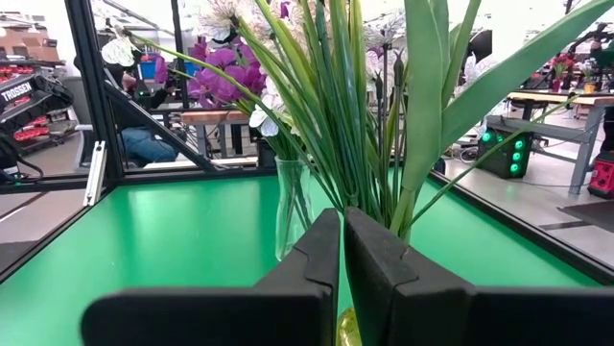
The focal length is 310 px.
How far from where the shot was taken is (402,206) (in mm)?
164

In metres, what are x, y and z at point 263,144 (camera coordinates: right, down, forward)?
(-0.104, -0.064, 0.757)

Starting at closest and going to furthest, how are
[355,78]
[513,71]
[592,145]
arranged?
[513,71]
[355,78]
[592,145]

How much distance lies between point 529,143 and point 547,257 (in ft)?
10.549

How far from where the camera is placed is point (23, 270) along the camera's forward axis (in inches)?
16.48

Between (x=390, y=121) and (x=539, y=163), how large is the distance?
4.180 m

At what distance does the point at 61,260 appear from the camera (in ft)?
1.433

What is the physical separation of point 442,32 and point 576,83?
377.2cm

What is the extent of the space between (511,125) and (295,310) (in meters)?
3.767

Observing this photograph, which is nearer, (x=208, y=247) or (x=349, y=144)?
(x=349, y=144)

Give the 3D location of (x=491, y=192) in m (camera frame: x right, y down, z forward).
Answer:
(1.668, 0.196, 2.778)

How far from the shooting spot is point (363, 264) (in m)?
0.081

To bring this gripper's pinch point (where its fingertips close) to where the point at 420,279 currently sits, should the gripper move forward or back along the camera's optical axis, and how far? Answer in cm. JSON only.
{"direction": "back", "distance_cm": 5.0}

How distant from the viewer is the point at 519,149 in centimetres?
303.4

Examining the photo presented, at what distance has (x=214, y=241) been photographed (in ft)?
1.584

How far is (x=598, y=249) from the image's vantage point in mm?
1889

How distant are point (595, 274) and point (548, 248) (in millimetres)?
61

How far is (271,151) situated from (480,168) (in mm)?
3323

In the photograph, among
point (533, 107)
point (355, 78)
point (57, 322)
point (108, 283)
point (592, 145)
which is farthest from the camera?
point (533, 107)

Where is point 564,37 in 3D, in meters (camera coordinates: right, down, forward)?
(0.107, -0.055, 0.128)

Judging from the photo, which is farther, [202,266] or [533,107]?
[533,107]

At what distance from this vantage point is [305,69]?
161 millimetres

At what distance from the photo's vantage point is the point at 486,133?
340.0 cm

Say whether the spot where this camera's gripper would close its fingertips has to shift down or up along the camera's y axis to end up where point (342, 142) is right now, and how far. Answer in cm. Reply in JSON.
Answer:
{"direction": "up", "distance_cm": 3.3}

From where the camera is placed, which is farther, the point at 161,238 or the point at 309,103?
the point at 161,238

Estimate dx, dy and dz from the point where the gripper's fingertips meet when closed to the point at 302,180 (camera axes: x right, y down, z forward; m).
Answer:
(-0.015, -0.007, 0.276)

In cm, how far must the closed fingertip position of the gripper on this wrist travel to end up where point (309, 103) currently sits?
7.6
